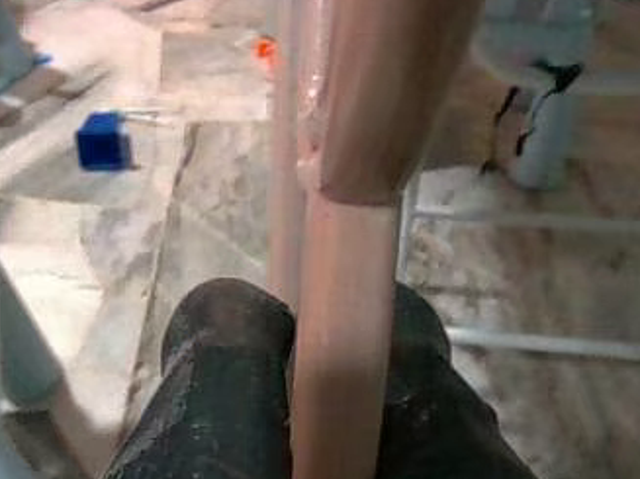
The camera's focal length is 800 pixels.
Length of the straight line joining pixel (x=169, y=108) and pixel (x=83, y=343), in m? No need to be exact.
=> 0.54 metres
Pixel (x=533, y=360) and pixel (x=525, y=12): which is further from the camera?
=> pixel (x=533, y=360)
Ranking pixel (x=83, y=343) and pixel (x=226, y=182) by distance from the camera, which comes out farther?
=> pixel (x=226, y=182)
How far is pixel (x=169, y=108) beyond pixel (x=98, y=259) as seen from the camera, in m? No need to be exact.
=> 0.28 metres
Based on this photo, what's the distance between pixel (x=98, y=259) and pixel (x=525, y=12), in m? No need to be exact.
=> 0.66 metres
Along the viewing direction, how far away is pixel (x=102, y=122), in m? No need to be exact.
=> 1.29 metres
